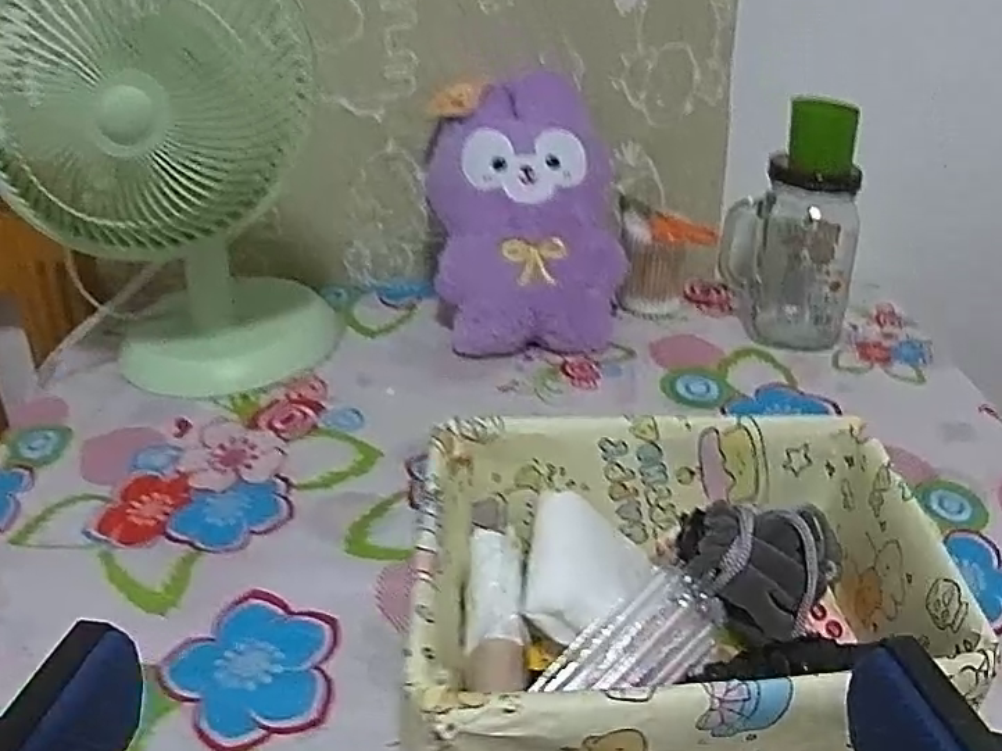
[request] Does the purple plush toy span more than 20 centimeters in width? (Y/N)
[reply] N.
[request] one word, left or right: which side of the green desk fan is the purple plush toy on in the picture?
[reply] right
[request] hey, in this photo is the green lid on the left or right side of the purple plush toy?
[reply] right
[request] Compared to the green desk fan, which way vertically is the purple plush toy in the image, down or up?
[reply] down
